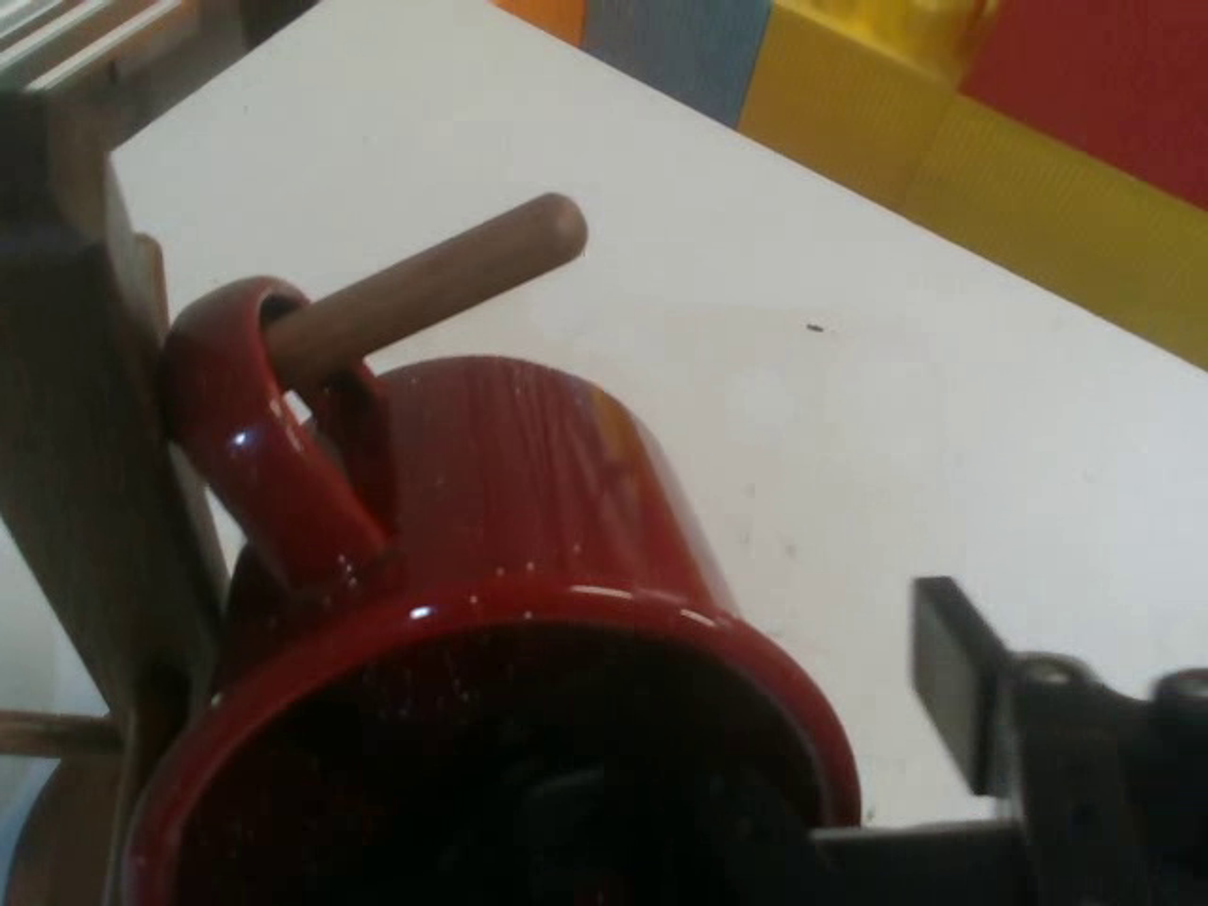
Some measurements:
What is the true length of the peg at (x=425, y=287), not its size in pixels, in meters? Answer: 0.045m
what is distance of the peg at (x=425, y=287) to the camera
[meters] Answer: 0.149m
